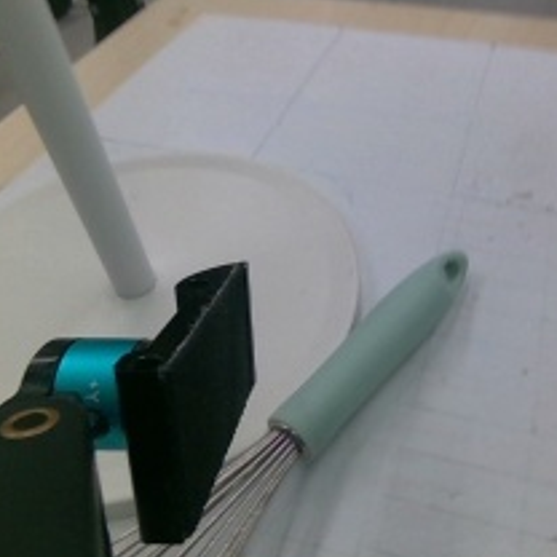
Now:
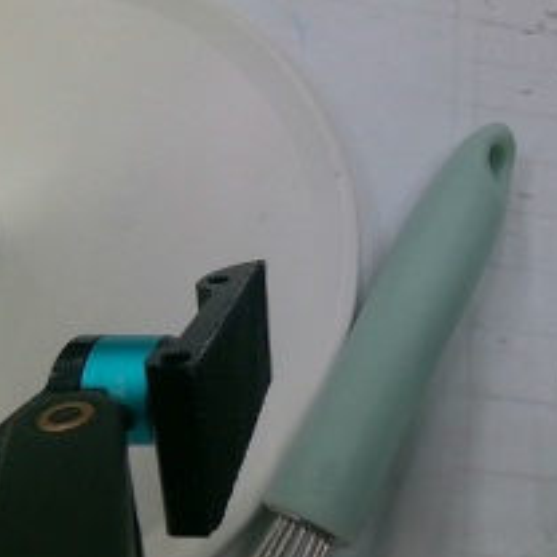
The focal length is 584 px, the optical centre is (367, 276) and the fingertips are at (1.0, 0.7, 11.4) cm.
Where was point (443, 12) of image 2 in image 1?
[443, 191]
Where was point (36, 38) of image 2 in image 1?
[196, 194]
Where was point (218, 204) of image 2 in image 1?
[277, 283]
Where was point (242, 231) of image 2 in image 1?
[289, 299]
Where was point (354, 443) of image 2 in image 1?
[328, 395]
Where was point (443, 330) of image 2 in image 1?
[400, 359]
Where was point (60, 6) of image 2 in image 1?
[212, 179]
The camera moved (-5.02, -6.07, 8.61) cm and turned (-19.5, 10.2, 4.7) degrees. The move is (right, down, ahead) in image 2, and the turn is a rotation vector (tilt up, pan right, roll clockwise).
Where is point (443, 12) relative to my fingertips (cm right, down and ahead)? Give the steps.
Same point in image 1: (443, 191)
Lens distortion: small
Without the rotation = (443, 191) rotated by (19.5, -10.2, -4.7) degrees = (324, -33)
Disparity in x = 324 - 443 = -119 px
Pixels from centre = 324 - 367 = -43 px
Depth = (focal length * move right - pixels from centre * move ahead) / disparity = (584 * (-5.02) - (-43) * 8.61) / (-119) = (-2931.68 - (-370.23)) / (-119) = -2561.45 / (-119) = 21.5 cm
Right of the camera = (x - centre x) * depth / focal length = (443 - 367) * 21.5 / 584 = 2.8 cm
Down from the camera = (y - centre y) * depth / focal length = (12 - 276) * 21.5 / 584 = -9.7 cm
Offset = (right, down, depth) - fingertips = (2.8, -9.7, 21.5) - (1.0, 0.7, 11.4) = (1.8, -10.4, 10.1) cm
Is that point where the fingertips would close? no
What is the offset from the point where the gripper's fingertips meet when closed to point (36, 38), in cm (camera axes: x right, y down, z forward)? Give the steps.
Same point in image 1: (196, 194)
Lens distortion: small
Without the rotation = (196, 194) rotated by (19.5, -10.2, -4.7) degrees = (29, -21)
Disparity in y = -21 - 38 = -59 px
Pixels from centre = -21 - 276 = -297 px
Depth = (focal length * move down - pixels from centre * move ahead) / disparity = (584 * (-6.07) - (-297) * 8.61) / (-59) = (-3544.88 - (-2557.17)) / (-59) = -987.71 / (-59) = 16.7 cm
Right of the camera = (x - centre x) * depth / focal length = (36 - 367) * 16.7 / 584 = -9.5 cm
Down from the camera = (y - centre y) * depth / focal length = (38 - 276) * 16.7 / 584 = -6.8 cm
Offset = (right, down, depth) - fingertips = (-9.5, -6.8, 16.7) - (1.0, 0.7, 11.4) = (-10.5, -7.5, 5.3) cm
Is that point where the fingertips would close? no
